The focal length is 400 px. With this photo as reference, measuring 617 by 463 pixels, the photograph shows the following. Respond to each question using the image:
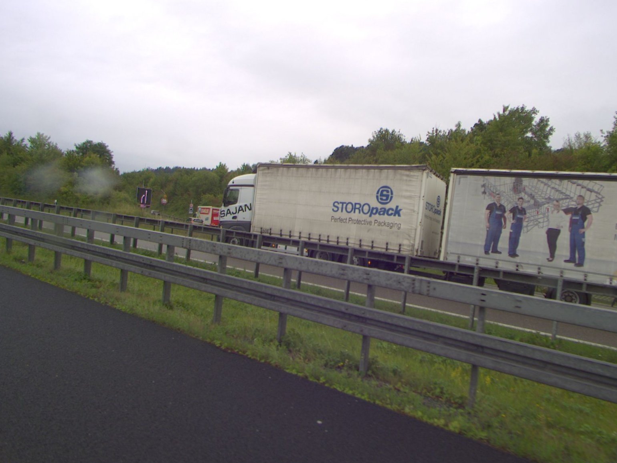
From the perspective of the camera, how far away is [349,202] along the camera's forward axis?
49.8ft

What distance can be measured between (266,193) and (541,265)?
11101 millimetres

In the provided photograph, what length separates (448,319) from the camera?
7.51 m

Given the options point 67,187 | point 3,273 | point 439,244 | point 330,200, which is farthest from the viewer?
point 67,187

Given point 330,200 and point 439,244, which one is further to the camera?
point 330,200

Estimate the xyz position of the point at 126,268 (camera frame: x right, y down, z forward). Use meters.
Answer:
(-3.15, 0.62, 7.10)

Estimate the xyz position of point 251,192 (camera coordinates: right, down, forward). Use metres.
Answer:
(-2.53, -1.70, 18.17)

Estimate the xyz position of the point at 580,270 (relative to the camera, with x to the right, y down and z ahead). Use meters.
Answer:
(7.74, 1.05, 10.74)

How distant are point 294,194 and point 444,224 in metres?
6.25

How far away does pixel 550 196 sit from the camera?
447 inches

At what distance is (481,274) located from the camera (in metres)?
7.14

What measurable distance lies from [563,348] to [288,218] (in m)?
11.9

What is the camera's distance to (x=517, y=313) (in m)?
3.74

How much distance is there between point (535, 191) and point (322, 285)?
7050mm

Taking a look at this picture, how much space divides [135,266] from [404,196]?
9.55 metres

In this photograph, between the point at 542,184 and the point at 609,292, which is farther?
the point at 542,184

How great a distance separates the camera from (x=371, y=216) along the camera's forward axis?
14579 millimetres

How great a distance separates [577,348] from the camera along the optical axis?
633 cm

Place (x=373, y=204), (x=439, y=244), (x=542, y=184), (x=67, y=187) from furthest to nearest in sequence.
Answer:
(x=67, y=187)
(x=373, y=204)
(x=439, y=244)
(x=542, y=184)

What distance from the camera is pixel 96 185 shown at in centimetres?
4830

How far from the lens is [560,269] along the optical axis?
11.0 m

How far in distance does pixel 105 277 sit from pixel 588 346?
382 inches

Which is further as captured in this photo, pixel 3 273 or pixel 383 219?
pixel 383 219
